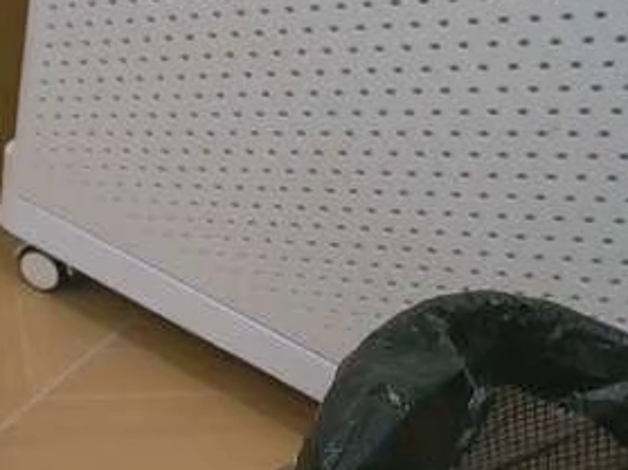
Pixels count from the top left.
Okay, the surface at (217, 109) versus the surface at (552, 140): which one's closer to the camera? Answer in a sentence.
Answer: I'd say the surface at (552, 140).
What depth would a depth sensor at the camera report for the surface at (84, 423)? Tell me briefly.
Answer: About 721 mm.
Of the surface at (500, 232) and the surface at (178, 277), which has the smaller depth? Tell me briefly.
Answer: Looks like the surface at (500, 232).
